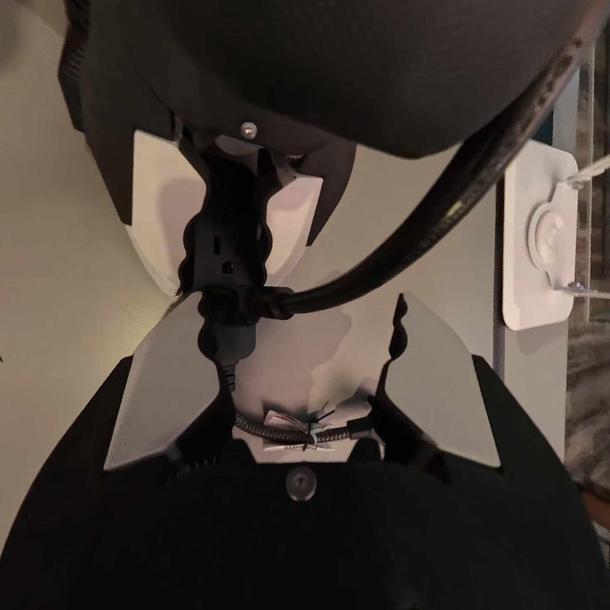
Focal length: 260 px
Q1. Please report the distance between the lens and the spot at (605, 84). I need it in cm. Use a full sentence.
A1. In this image, the depth of the spot at (605, 84) is roughly 188.5 cm.

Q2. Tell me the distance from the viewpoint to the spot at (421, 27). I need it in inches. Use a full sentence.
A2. Looking through the camera, the spot at (421, 27) is about 0.9 in away.

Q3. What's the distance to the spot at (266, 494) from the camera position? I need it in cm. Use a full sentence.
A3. Seen from the camera, the spot at (266, 494) lies at a depth of 4.9 cm.

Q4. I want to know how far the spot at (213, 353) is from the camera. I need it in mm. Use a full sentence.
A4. The camera sees the spot at (213, 353) at a depth of 107 mm.

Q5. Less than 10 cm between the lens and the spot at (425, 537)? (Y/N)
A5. Y

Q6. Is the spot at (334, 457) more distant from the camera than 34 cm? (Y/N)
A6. N

